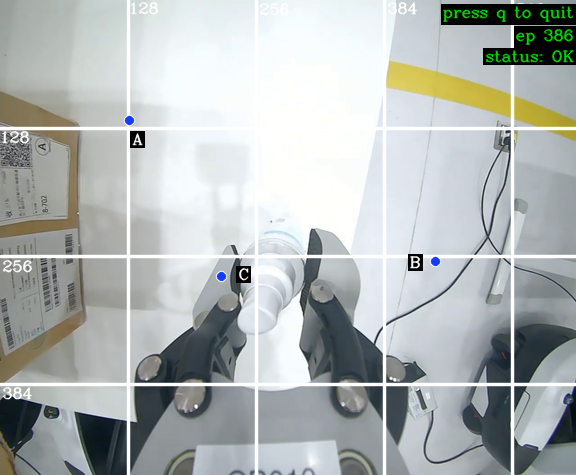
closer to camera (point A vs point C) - point C
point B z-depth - 86.5 cm
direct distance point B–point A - 104.0 cm
